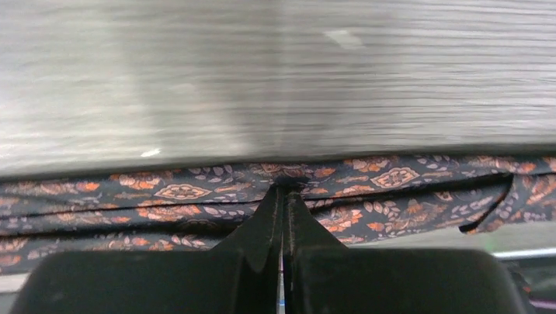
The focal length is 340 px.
Prompt: Compare the point at (x=191, y=195) with the point at (x=15, y=139): which one is closer to the camera?
Response: the point at (x=15, y=139)

Prompt: what depth is the point at (x=144, y=110) at
(in inches)
Response: 4.1 inches

Prompt: Which would the camera see as farther away: the point at (x=234, y=205) or the point at (x=263, y=71)?
Response: the point at (x=234, y=205)

